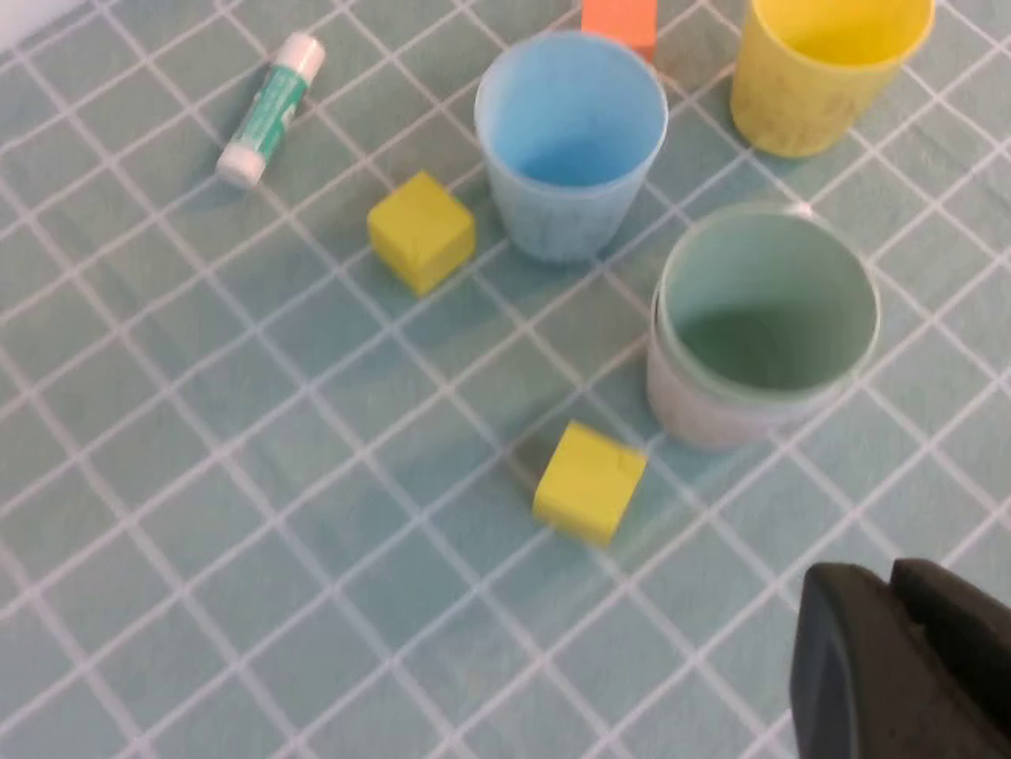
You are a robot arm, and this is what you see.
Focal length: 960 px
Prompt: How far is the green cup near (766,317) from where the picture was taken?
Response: 40.4 cm

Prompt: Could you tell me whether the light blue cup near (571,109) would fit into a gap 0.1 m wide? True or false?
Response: true

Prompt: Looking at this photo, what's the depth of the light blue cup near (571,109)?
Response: 42.8 cm

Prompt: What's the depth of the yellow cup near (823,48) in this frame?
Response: 46.7 cm

